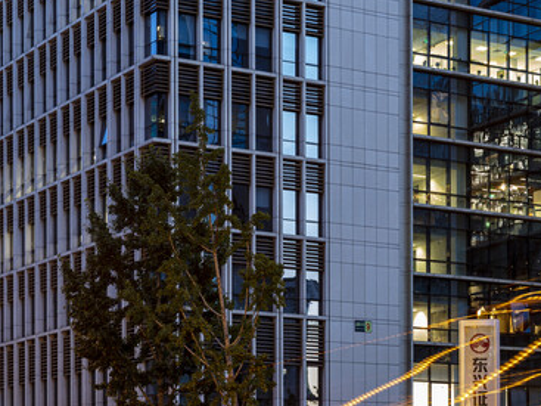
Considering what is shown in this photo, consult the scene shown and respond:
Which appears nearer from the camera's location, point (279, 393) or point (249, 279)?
point (249, 279)

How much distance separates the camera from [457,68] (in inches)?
2956

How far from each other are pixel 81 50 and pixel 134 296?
3320cm

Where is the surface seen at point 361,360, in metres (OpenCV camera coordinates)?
(4.25, 7.34, 68.47)

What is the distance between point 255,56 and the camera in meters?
68.4

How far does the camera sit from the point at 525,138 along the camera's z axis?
77.7 meters

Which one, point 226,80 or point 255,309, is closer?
point 255,309

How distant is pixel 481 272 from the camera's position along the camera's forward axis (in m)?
74.7

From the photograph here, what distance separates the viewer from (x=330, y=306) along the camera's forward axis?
68132mm

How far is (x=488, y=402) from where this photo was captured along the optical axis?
46885mm

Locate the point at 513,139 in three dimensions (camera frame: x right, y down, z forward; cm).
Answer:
(1271, -331, 7723)

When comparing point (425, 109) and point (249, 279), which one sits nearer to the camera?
point (249, 279)

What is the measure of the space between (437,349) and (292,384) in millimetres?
9084

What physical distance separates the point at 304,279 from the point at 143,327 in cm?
2674

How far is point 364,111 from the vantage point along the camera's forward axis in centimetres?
7098

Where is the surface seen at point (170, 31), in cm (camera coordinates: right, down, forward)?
(-449, -766, 6614)

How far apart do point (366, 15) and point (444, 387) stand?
1839 centimetres

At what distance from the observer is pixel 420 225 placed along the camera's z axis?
72638 mm

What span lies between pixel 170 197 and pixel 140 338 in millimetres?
4364

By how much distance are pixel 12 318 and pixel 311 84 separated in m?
20.2

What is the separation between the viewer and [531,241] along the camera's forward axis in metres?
76.9
